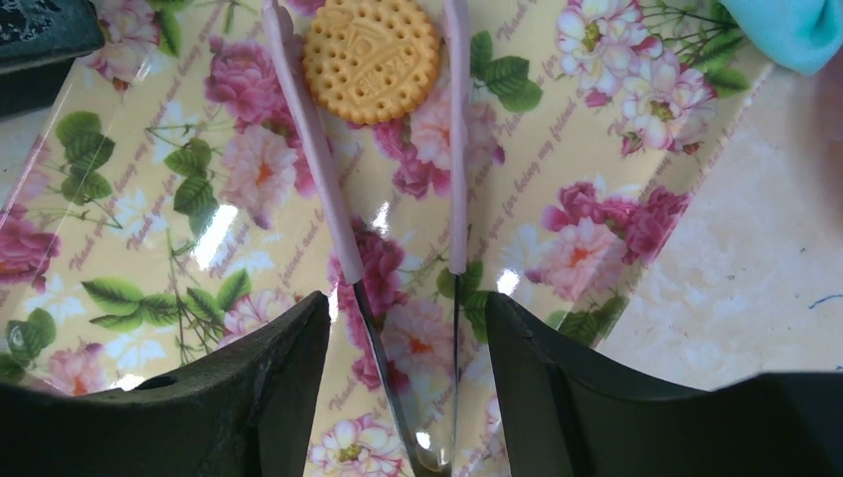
[request] When adding a border on one side to centre the floral tray at (165,247), which side gets the border, left or right?
[reply] left
[request] Laying a cloth over one half of the frame, left or right, which half leaves the part of the floral tray at (165,247) covered?
[reply] left
